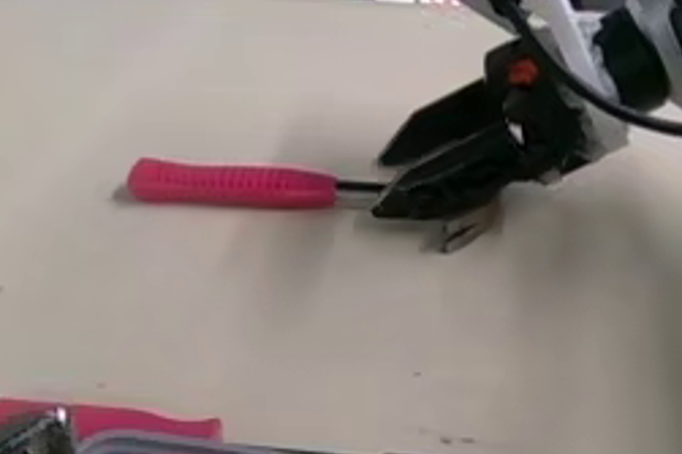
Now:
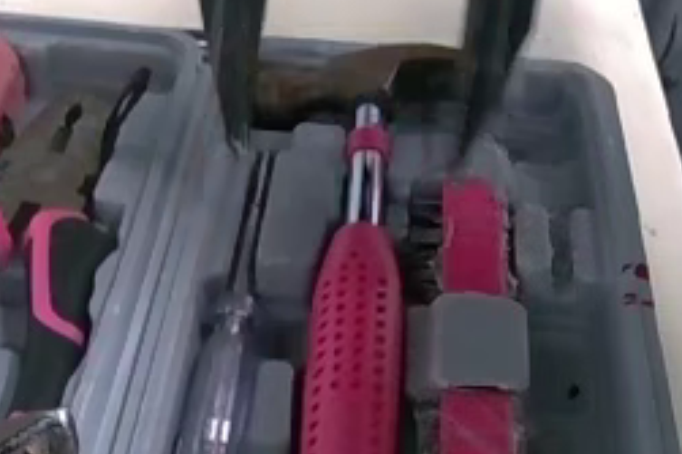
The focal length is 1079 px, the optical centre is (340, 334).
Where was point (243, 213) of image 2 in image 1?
out of view
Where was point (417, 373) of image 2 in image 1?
out of view
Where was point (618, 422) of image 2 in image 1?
out of view
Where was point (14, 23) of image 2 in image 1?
out of view
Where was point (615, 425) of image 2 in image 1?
out of view
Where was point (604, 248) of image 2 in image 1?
out of view
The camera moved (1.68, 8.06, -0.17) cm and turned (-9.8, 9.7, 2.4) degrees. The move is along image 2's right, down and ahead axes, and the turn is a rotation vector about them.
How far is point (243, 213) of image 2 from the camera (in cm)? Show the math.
Same point in image 1: out of view, so can't triangulate
Estimated depth ≈ 27.8 cm
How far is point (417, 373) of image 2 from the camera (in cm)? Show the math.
Same point in image 1: out of view, so can't triangulate
Estimated depth ≈ 24.2 cm
